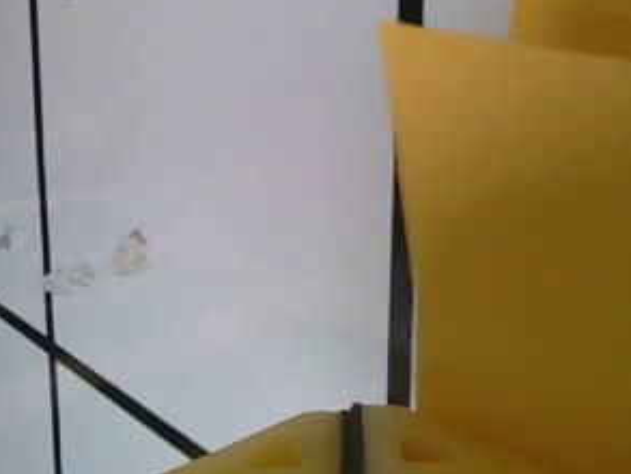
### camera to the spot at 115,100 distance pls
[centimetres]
14.8cm

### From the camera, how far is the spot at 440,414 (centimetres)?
9.5cm

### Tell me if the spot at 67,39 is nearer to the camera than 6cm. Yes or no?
no

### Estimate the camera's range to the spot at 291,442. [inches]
3.3in

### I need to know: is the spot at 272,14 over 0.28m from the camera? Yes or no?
no

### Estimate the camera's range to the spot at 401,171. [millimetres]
97mm

